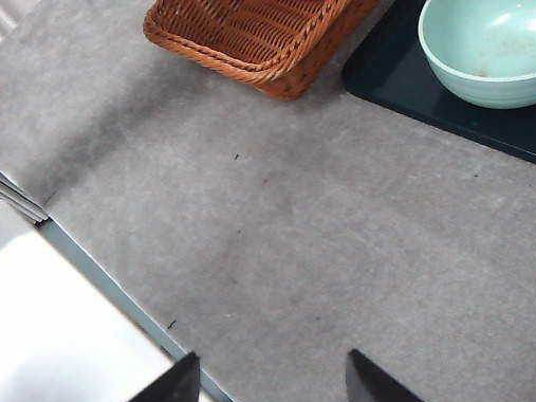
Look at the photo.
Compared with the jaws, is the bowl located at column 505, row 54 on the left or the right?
Right
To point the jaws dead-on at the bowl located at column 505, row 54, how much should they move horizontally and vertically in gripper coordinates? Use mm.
176 millimetres to the right; 81 millimetres up
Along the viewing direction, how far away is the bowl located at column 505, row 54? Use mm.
Around 359 millimetres
